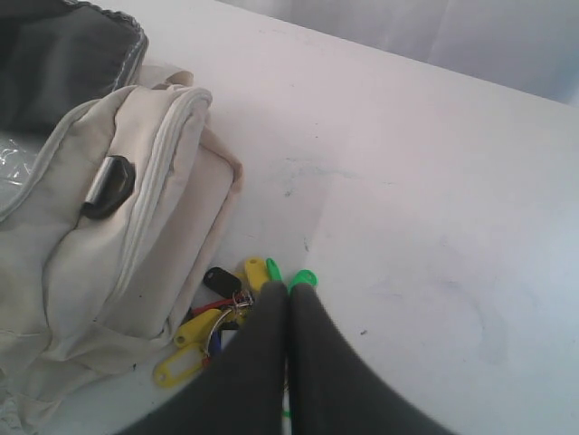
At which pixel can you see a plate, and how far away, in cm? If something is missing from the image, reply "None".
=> None
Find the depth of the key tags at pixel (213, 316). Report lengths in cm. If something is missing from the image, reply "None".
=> approximately 40.1cm
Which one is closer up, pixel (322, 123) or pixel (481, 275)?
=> pixel (481, 275)
